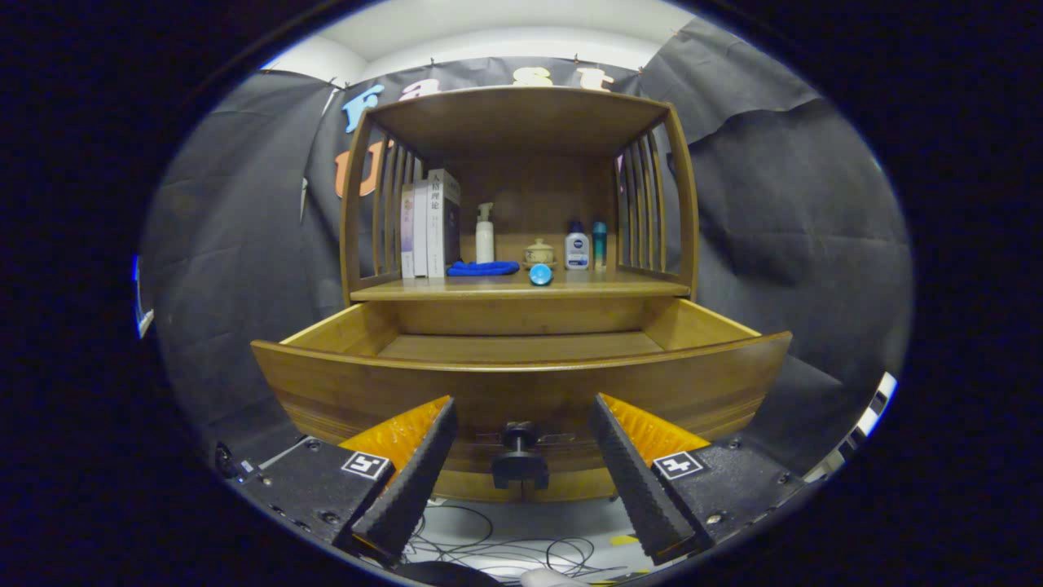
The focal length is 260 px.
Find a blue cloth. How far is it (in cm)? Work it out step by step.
Position in the image: (501, 267)
Endpoints: (448, 268), (518, 268)
Size in the image = 518 - 448 = 70 px
Actual size: about 15.2 cm
Distance = focal length * actual size / size in the image = 260 * 15.2 / 70 = 56.5 cm
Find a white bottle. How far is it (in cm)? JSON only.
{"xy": [483, 229], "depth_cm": 62.2}
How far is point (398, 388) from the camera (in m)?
0.15
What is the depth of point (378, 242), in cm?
43.2
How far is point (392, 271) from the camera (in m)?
0.50
